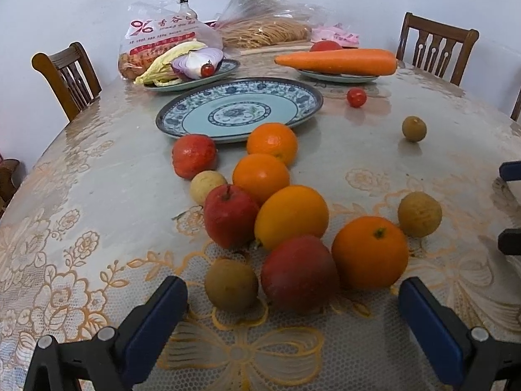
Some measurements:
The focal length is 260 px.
Query: If the image were cropped to keep only x >= width / 2, would the tan fruit at (419, 212) be cut out?
Result: no
Query: If x runs from the photo's left edge rightward, is the tan fruit at (419, 212)'s x minus the red apple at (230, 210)'s x negative?
Result: no
